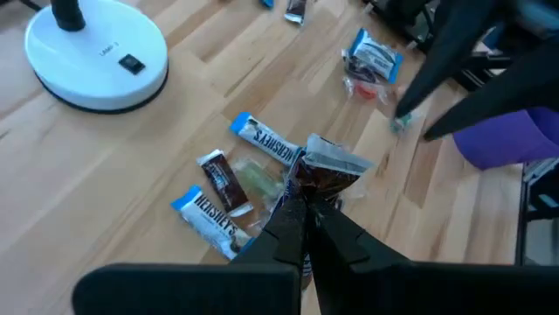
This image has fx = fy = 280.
Q: How far from the camera would you say the spot at (x=37, y=104) is? A rough figure will do.
A: 27 centimeters
Q: When you look at this photo, can you tell me which of the two, the spot at (x=400, y=51) or the spot at (x=259, y=239), is positioned farther away from the camera that took it?
A: the spot at (x=400, y=51)
Q: Judging from the image, how far is the spot at (x=404, y=53) from the spot at (x=436, y=252)? A rough figure will do.
A: 35 centimeters
Q: Need depth of the spot at (x=436, y=252) from the camera. A rough figure will do.
A: 39 centimeters
Q: Which is at a greater distance from the camera, the spot at (x=404, y=53) or the spot at (x=111, y=195)?
A: the spot at (x=404, y=53)
Q: If I'm looking through this camera, how far away is the spot at (x=33, y=217)? A rough figure will do.
A: 24 centimeters
